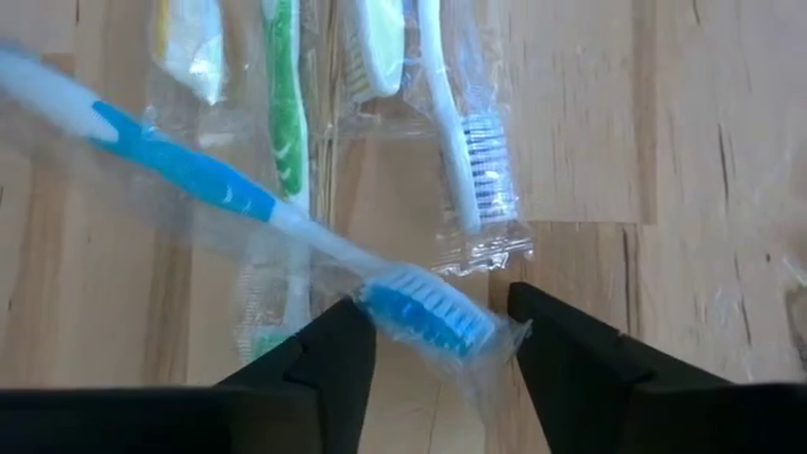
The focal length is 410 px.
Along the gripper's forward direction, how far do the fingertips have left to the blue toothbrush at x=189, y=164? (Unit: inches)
0.7 inches
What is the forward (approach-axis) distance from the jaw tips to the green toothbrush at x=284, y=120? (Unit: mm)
22 millimeters
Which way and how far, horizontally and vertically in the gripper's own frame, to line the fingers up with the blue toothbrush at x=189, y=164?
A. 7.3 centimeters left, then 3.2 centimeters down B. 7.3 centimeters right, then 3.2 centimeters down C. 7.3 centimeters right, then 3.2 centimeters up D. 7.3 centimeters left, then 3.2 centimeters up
D. 7.3 centimeters left, then 3.2 centimeters up
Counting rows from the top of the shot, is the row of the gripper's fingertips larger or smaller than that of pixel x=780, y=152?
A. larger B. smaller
A. larger
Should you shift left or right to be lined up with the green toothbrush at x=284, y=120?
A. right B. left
B. left
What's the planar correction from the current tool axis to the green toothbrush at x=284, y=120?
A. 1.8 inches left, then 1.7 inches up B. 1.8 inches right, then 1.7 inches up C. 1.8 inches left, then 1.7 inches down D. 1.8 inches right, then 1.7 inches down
A. 1.8 inches left, then 1.7 inches up
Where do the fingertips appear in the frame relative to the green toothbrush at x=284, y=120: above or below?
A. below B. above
A. below
